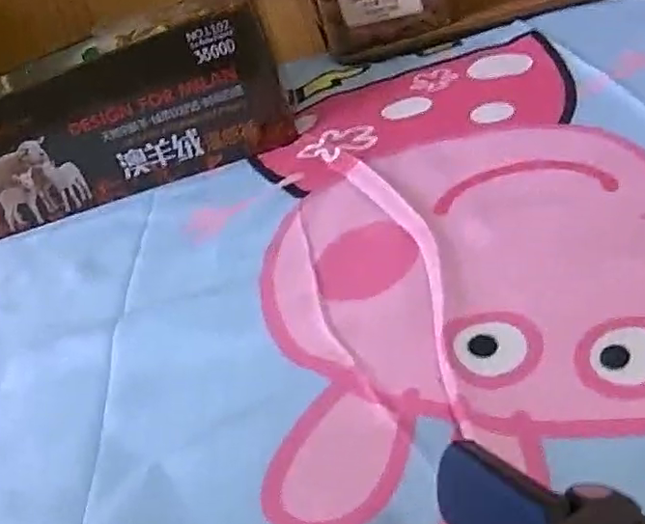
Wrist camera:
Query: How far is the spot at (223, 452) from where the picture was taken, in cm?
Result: Depth: 21.4 cm.
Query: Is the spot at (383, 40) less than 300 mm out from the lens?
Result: No
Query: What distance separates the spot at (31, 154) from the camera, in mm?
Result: The spot at (31, 154) sits about 383 mm away.
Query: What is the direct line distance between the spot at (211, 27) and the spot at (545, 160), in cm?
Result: My estimate is 18.2 cm.
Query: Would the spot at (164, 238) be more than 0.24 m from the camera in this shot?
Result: Yes
